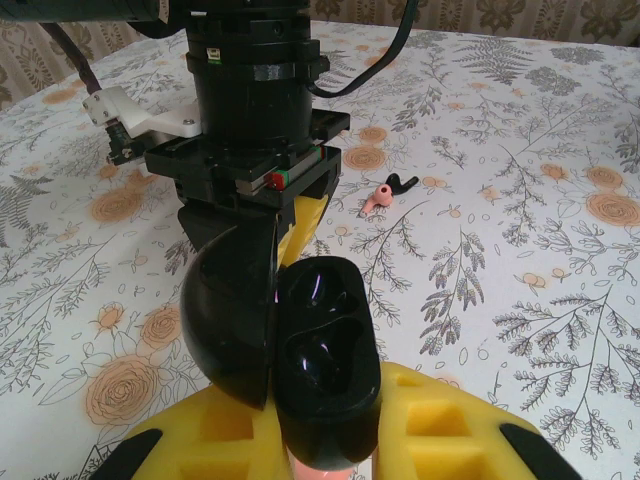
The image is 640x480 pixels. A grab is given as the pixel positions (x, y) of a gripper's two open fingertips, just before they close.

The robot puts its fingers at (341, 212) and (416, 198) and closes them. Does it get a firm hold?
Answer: Yes

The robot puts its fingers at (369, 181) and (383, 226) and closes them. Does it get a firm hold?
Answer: Yes

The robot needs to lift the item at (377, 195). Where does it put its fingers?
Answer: [[346, 202], [412, 203]]

